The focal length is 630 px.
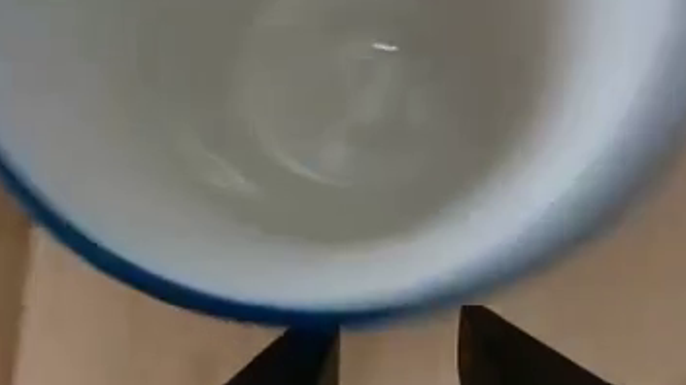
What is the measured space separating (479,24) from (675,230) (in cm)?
7.5

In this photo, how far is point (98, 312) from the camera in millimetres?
175

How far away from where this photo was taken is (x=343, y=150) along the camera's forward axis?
0.17 meters

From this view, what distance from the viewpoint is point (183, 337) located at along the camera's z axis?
0.17 metres

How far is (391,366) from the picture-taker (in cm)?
16.9

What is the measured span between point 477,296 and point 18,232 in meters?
0.13

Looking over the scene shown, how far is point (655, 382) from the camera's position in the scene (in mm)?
164

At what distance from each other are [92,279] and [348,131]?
0.271 feet

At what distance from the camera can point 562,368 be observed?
79 millimetres

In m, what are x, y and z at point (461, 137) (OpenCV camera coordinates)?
(0.030, -0.014, 0.161)

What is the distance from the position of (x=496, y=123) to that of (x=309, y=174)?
1.93 inches

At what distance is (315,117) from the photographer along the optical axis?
0.17 metres

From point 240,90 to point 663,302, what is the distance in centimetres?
12.4

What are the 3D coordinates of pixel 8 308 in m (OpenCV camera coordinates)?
(-0.095, 0.033, 0.177)

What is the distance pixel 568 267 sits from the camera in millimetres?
166

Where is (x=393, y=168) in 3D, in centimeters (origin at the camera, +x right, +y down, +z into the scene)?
(1.3, -0.6, 16.3)

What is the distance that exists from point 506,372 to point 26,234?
0.15 metres

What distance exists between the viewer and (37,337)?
0.579 ft
